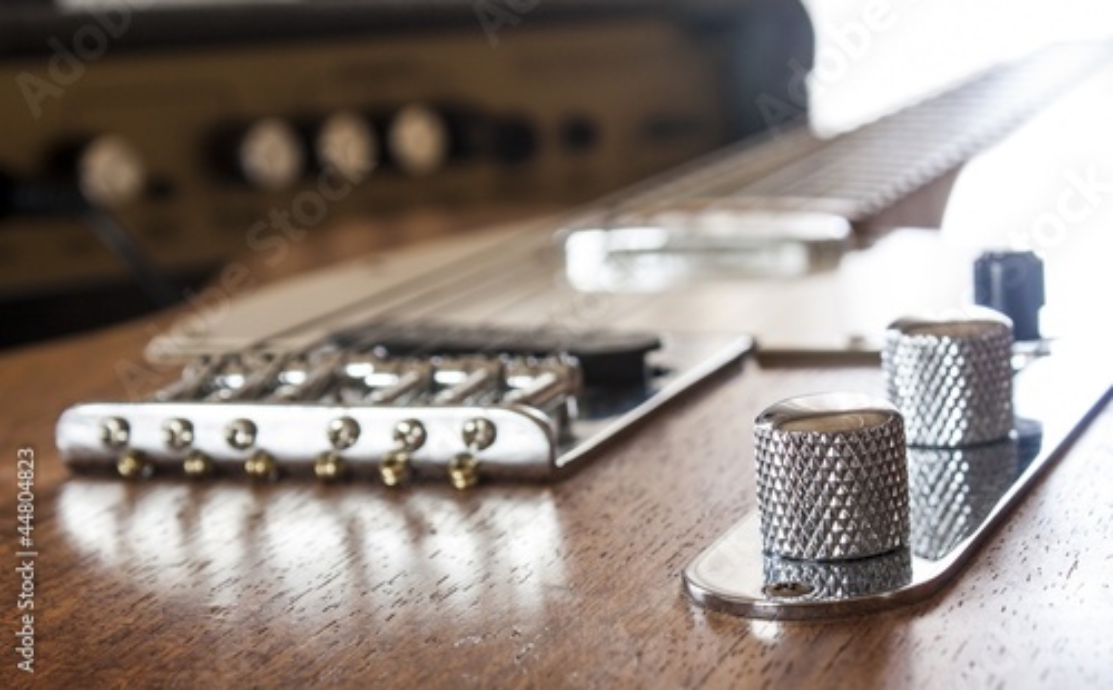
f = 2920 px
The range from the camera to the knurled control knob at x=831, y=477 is 34.4 cm.
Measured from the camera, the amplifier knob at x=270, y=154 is 75.7 cm away.
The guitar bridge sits 41.1 cm from the camera.
